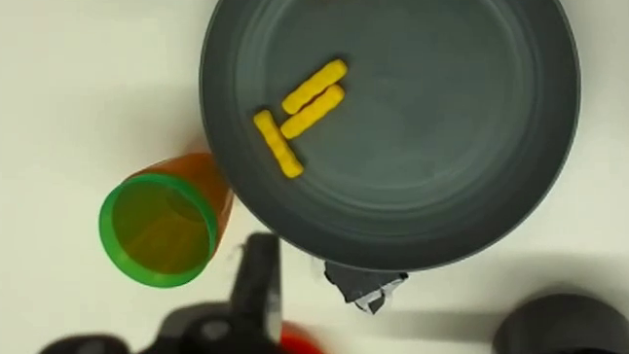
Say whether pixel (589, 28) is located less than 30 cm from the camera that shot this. no
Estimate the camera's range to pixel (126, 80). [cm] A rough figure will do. 54 cm
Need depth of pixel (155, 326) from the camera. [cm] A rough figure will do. 62 cm
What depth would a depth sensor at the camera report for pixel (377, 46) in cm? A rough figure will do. 49 cm
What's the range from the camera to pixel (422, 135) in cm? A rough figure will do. 50 cm
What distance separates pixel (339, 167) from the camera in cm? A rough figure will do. 52 cm
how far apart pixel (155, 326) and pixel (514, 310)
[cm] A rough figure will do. 30 cm
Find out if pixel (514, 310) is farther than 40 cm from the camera yes
